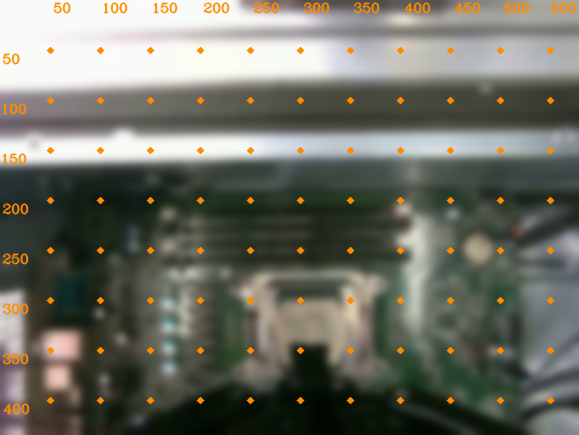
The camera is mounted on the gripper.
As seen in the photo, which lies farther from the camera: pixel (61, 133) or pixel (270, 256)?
pixel (270, 256)
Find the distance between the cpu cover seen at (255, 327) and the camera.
9.2 in
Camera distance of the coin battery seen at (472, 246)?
9.3 in
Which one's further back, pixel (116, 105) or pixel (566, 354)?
pixel (566, 354)
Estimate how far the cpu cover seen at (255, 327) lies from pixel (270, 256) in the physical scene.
1.8 in
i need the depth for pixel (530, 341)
10.0 in
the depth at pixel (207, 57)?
10.6 in
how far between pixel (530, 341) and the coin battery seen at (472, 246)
3.5 in
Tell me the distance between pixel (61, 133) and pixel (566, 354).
12.9 in
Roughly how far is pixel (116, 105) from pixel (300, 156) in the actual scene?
1.9 in
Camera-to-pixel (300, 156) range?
3.6 in
